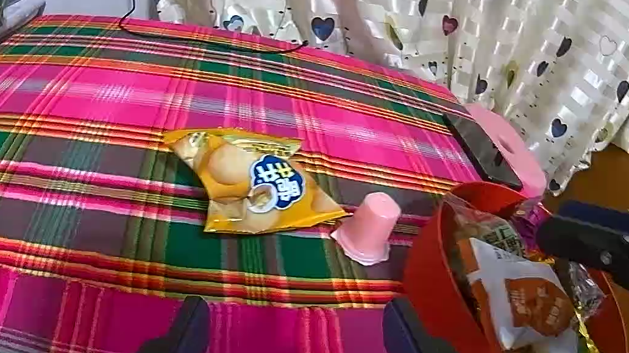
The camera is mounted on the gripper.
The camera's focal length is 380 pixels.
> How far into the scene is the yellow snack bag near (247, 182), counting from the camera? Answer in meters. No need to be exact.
Its depth is about 0.23 m.
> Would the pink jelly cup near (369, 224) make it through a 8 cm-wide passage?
Yes
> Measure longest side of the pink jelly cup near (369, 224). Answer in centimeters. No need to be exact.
I make the pink jelly cup near (369, 224) about 5 cm.
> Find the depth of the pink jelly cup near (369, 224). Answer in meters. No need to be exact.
Close to 0.26 m.
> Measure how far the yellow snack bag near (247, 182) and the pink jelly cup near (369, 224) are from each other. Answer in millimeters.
I'd say 89 mm.
